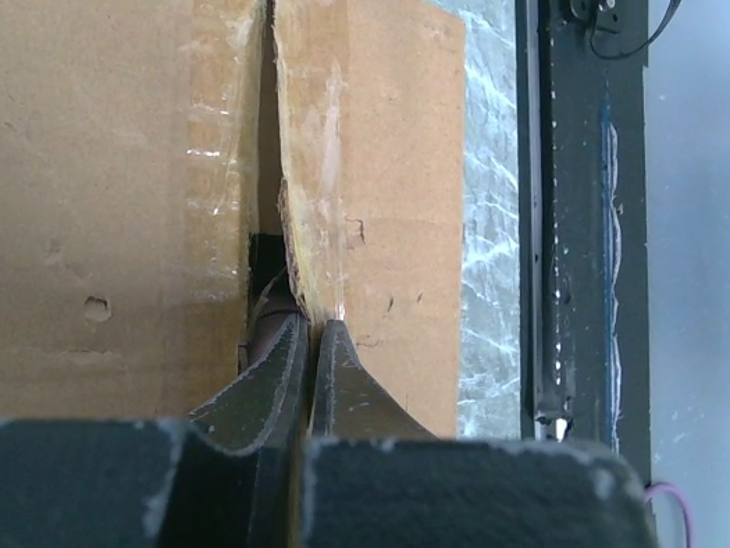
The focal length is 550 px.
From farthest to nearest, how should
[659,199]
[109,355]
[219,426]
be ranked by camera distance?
[659,199], [109,355], [219,426]

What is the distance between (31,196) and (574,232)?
0.369m

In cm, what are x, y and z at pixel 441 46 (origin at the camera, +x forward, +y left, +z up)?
(19.6, -2.7, 8.2)

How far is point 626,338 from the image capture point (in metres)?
0.442

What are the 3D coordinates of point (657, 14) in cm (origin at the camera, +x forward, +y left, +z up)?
(46.7, -24.8, 22.1)

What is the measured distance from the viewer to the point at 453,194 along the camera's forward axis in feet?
0.641

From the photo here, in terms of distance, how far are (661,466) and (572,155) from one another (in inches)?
11.22

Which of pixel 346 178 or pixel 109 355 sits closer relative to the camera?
pixel 109 355

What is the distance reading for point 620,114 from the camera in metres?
0.433

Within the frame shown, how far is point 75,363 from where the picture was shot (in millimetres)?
123

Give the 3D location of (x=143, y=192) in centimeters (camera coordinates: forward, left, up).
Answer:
(13.2, 5.5, 2.0)

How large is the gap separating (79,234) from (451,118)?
0.428 feet

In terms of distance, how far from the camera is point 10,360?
0.116 metres

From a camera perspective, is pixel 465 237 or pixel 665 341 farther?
pixel 665 341

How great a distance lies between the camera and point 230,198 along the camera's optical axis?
0.477ft

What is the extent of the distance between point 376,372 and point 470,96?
0.782 ft

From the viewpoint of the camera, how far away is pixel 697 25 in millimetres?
510

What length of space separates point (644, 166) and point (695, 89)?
0.124 metres

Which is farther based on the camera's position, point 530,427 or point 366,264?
point 530,427

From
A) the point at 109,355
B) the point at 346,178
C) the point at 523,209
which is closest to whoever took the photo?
the point at 109,355

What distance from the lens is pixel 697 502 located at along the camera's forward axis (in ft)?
1.702

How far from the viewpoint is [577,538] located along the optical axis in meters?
0.031

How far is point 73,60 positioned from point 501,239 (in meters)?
0.290
